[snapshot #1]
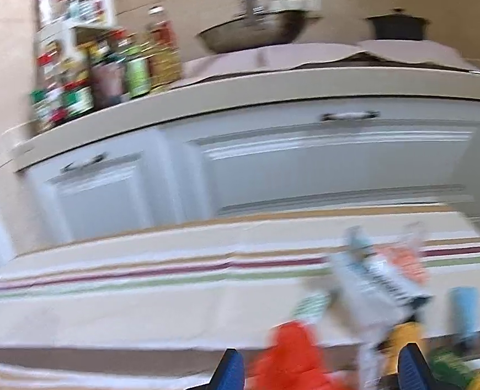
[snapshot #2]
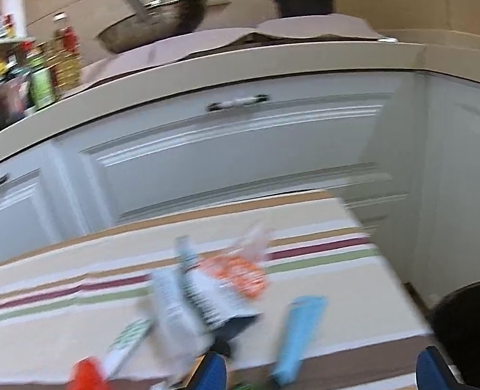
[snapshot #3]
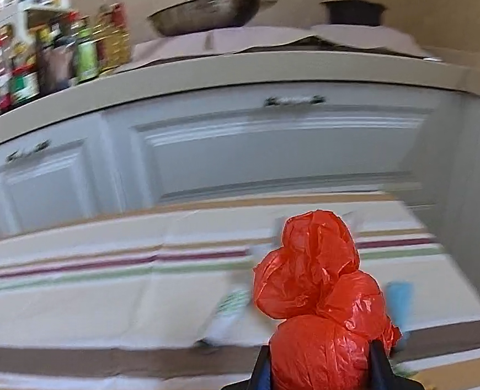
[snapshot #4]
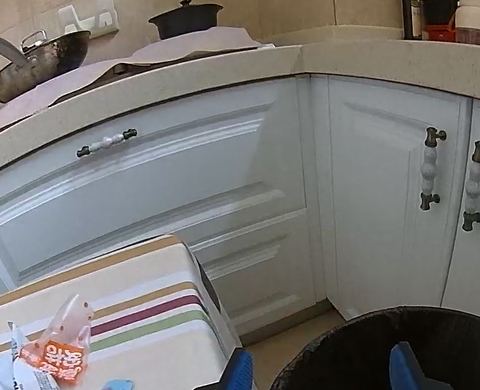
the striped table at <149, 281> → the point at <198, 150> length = 40.9 cm.
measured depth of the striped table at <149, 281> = 30.1 cm.
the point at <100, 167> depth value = 62.1 cm.
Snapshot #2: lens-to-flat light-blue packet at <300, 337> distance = 19.6 cm.
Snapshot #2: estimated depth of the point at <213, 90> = 64.3 cm.
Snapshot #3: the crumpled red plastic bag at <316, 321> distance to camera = 10.6 cm.
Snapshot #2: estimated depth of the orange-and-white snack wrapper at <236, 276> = 26.1 cm.
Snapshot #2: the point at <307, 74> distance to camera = 64.7 cm.
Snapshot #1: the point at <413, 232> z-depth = 29.5 cm.
